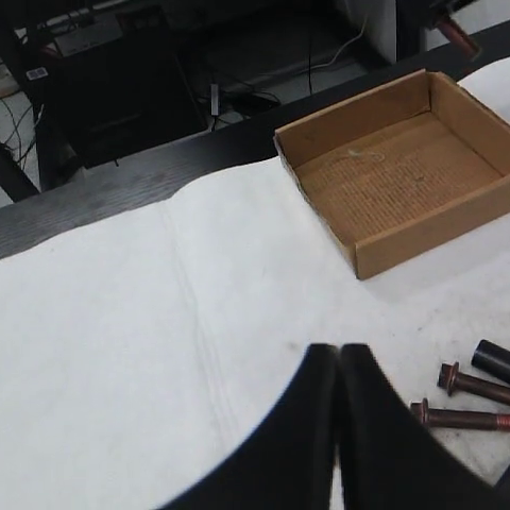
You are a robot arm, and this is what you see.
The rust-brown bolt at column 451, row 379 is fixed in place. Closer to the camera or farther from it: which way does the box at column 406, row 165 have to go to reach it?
closer
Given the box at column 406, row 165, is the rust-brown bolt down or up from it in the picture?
down
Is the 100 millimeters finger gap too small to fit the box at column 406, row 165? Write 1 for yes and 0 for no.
1
